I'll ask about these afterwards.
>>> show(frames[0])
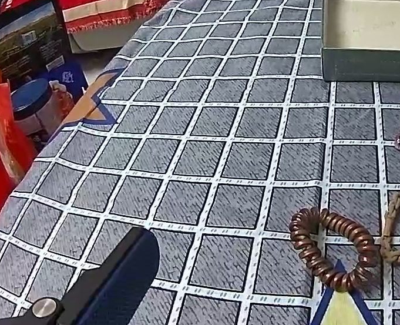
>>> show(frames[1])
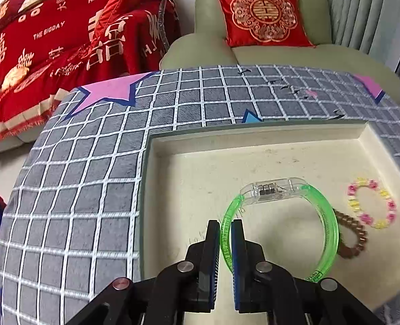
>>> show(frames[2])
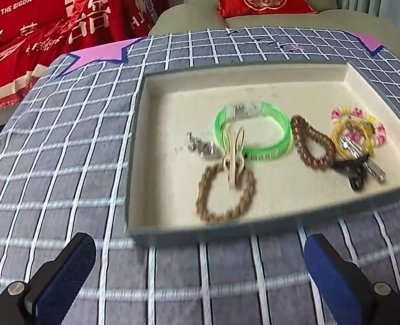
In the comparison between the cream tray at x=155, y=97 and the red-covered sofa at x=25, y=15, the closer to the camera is the cream tray.
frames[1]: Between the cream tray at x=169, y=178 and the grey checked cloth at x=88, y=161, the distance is 123 millimetres.
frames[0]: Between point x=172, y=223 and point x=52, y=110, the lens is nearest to point x=172, y=223.
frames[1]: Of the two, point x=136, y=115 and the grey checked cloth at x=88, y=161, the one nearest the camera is the grey checked cloth at x=88, y=161.
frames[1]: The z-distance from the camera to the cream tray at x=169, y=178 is 219 millimetres.
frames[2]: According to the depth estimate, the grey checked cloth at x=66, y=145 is 272 millimetres from the camera.
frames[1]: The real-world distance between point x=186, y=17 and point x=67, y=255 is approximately 1490 millimetres.
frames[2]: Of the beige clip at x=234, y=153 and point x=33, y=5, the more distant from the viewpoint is point x=33, y=5.
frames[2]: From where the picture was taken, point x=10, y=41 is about 1124 millimetres away.
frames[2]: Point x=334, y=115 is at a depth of 253 millimetres.
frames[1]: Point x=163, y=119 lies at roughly 291 millimetres from the camera.
